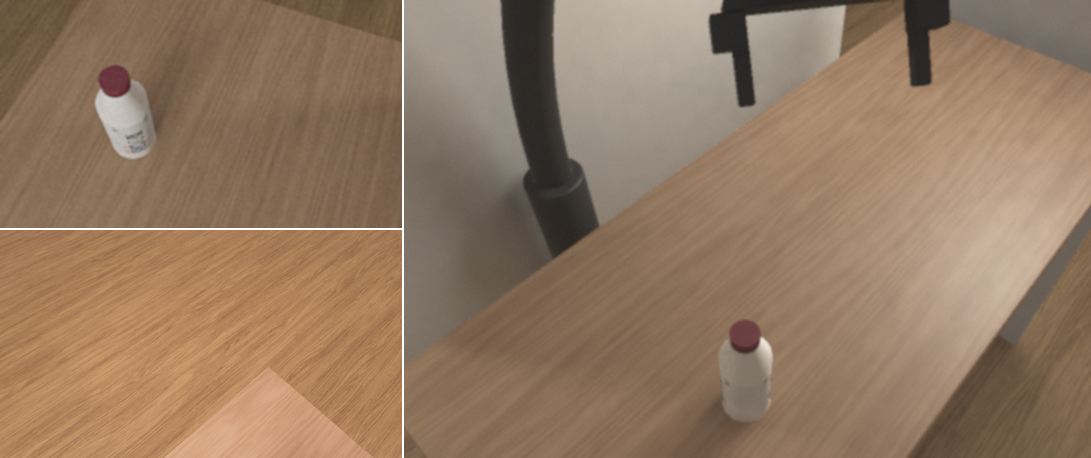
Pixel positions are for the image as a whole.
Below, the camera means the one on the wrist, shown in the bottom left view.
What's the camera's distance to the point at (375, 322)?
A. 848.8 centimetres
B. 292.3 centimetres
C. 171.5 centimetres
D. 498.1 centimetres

C

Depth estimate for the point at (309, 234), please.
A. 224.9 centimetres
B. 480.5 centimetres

A

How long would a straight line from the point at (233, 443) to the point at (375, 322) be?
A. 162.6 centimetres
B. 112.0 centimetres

A

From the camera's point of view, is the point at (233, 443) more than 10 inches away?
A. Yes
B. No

A

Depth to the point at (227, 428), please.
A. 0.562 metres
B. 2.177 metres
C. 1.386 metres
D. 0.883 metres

A

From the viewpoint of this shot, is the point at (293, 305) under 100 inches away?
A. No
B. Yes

B

